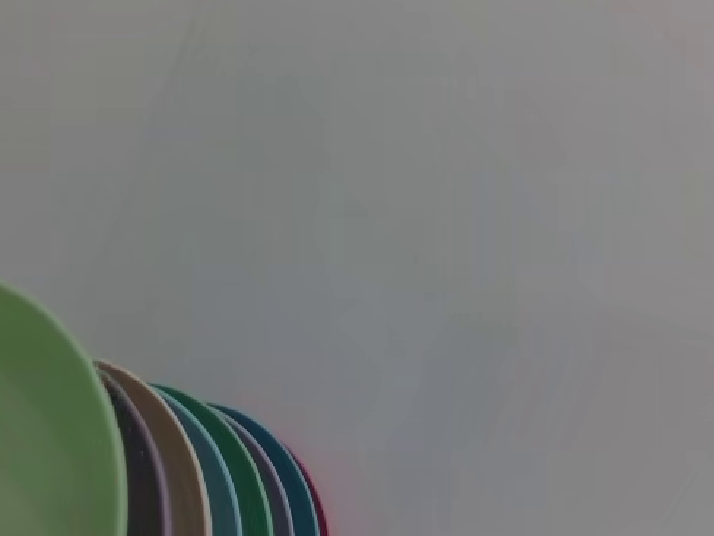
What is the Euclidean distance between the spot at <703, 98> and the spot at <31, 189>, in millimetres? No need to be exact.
489

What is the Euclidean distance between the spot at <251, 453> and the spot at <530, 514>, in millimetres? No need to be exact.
171

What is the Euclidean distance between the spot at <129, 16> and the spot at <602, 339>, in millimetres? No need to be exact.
448

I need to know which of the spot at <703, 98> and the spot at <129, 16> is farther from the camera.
spot at <129, 16>

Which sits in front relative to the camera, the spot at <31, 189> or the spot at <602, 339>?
spot at <602, 339>

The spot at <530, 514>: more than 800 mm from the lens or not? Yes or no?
no

